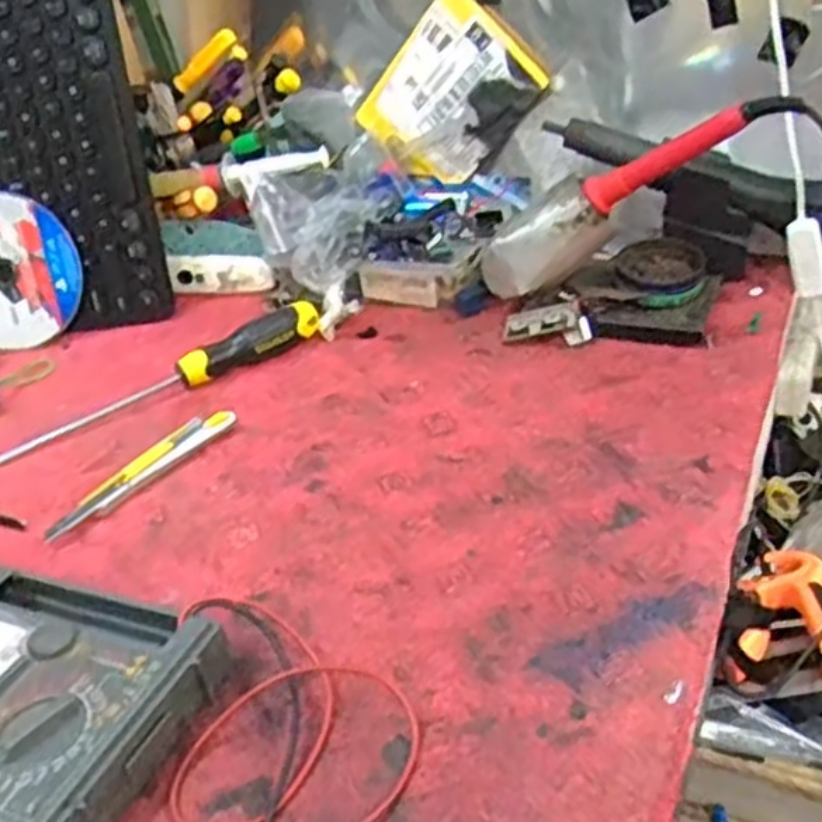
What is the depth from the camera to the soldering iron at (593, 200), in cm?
64.1
